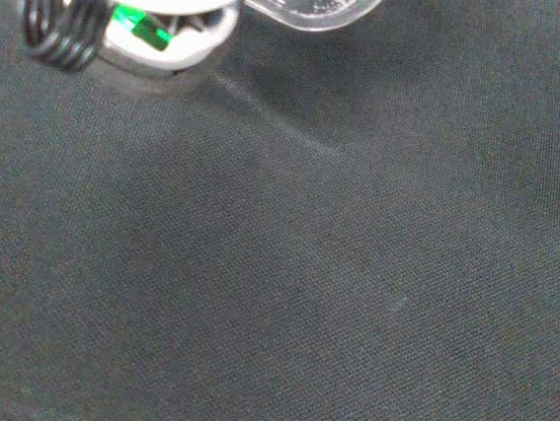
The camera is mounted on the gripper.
Measured in 3D, the distance from the spot at (89, 290) to the spot at (427, 291) is 7.4 cm.
In this image, the depth of the spot at (114, 194) is roughly 13.8 cm.
The distance separating the spot at (114, 194) and the spot at (475, 327) is roughly 8.6 cm.
The actual distance between the spot at (111, 165) and the spot at (550, 323) is close to 10.6 cm.
The camera is separated from the spot at (550, 323) by 14.2 cm.
